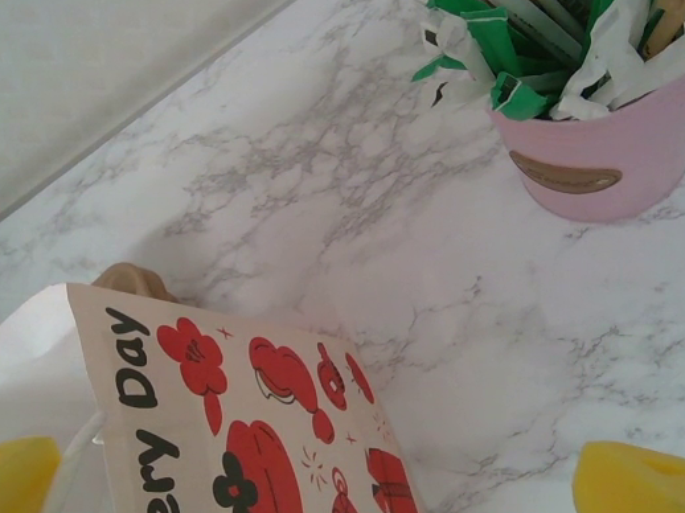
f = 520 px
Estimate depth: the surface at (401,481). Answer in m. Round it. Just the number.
0.35

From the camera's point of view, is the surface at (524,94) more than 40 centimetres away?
nope

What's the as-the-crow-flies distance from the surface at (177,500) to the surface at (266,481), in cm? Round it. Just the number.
5

